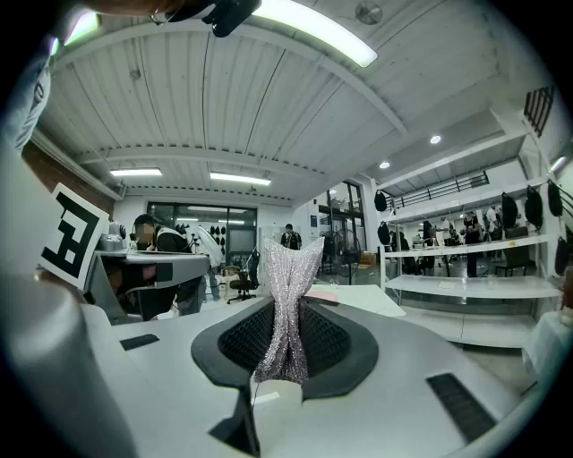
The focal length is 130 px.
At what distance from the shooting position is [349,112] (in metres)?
1.385

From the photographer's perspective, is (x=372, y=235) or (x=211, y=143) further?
(x=372, y=235)

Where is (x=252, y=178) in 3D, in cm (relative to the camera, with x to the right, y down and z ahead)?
(-68.5, -101.3, 246.7)

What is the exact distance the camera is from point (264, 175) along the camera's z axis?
2996mm

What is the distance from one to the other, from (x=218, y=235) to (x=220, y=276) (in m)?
1.230

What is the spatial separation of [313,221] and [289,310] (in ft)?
16.717

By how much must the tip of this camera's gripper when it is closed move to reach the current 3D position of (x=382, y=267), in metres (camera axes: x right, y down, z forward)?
(1.150, 0.389, 1.294)

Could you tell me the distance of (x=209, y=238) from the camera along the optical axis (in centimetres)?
108.9

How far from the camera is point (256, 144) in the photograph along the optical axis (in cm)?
203.2

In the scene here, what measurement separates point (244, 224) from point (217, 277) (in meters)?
1.826

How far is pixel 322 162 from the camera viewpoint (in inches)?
102.85

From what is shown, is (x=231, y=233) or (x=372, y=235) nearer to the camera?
(x=231, y=233)

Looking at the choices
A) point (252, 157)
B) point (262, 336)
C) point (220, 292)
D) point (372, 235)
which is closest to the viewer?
point (262, 336)

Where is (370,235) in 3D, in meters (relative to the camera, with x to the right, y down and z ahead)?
(3.688, 0.234, 5.499)

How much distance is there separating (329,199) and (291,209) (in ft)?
6.237

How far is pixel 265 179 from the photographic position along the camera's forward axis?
8.466ft

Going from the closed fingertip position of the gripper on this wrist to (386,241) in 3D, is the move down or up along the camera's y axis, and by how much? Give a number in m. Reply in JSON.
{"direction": "down", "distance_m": 0.072}

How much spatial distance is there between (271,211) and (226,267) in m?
2.255

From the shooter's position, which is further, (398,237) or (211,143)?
(211,143)

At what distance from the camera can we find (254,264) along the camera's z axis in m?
2.775

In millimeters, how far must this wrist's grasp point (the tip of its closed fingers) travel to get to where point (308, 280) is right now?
26

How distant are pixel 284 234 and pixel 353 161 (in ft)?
7.901

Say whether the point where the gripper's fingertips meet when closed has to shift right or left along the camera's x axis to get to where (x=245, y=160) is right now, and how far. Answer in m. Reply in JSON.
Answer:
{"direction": "left", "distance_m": 0.779}

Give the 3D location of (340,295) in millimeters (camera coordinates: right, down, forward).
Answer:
(407, 506, 945)

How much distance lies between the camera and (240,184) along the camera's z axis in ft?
11.256

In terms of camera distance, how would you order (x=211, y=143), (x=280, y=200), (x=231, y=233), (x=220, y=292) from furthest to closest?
(x=280, y=200), (x=231, y=233), (x=220, y=292), (x=211, y=143)

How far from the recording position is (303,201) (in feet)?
13.937
